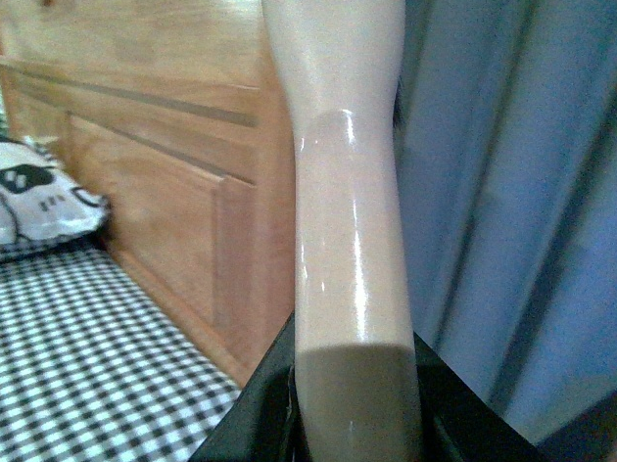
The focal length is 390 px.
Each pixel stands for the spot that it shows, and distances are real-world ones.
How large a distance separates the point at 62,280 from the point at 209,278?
32.8cm

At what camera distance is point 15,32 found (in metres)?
0.871

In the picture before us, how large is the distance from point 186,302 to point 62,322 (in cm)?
17.8

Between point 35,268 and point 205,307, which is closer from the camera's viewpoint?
point 205,307

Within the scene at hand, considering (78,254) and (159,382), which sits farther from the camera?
(78,254)

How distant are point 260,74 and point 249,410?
1.170 feet

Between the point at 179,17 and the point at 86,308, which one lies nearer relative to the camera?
the point at 179,17

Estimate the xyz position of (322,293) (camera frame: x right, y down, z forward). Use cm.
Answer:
(0.3, 1.2, 7.5)

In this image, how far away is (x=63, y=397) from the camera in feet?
1.407

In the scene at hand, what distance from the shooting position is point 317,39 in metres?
0.095

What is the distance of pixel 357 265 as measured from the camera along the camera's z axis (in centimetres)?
7.6

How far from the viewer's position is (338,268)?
0.249 ft

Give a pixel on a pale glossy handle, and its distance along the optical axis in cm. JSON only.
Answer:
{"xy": [344, 191], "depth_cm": 8.2}

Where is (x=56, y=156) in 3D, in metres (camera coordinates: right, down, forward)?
(-0.559, -0.166, 0.859)

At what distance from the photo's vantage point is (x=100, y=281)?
2.186ft

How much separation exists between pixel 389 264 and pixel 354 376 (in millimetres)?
23

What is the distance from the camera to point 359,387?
67 mm

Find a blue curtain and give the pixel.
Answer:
(505, 191)

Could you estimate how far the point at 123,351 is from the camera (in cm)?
50.5
